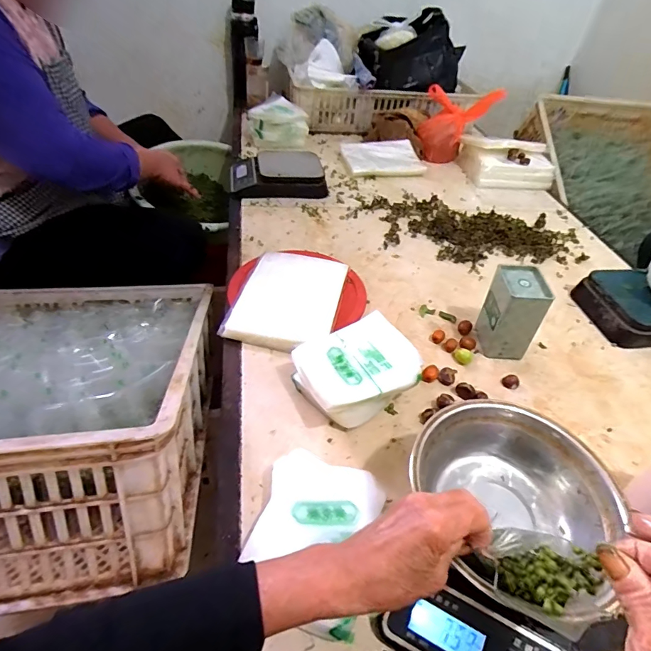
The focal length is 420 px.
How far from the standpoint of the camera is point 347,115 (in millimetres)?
1259

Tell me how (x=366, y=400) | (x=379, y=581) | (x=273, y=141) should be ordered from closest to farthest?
1. (x=379, y=581)
2. (x=366, y=400)
3. (x=273, y=141)

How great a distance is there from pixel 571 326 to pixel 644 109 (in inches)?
46.57

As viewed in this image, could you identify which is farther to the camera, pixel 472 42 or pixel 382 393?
pixel 472 42

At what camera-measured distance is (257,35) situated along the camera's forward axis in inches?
53.88

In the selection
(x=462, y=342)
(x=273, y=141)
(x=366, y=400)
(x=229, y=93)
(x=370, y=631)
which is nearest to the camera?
(x=370, y=631)

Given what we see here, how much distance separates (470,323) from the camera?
0.679 metres

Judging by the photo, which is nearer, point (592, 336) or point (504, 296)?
point (504, 296)

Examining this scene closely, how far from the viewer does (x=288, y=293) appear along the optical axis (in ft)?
2.161

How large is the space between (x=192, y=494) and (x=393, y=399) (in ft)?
0.905

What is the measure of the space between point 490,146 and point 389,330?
0.783 metres

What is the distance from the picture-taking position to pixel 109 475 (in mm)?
339

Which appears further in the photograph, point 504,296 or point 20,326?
point 20,326

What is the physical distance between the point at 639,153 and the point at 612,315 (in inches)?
45.01

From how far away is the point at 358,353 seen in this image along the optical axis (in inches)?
21.22

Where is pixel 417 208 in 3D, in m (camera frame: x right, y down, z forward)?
(0.211, -0.268, 0.959)

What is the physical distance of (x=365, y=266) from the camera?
79.2 cm

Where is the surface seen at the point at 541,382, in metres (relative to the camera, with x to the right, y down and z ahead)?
(0.317, 0.083, 0.612)

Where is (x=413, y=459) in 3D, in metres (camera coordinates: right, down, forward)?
(0.082, 0.124, 0.385)

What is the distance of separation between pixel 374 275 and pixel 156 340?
0.390 metres

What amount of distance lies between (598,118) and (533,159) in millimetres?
591

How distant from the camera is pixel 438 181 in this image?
3.587 feet

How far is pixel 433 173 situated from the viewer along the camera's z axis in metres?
1.119
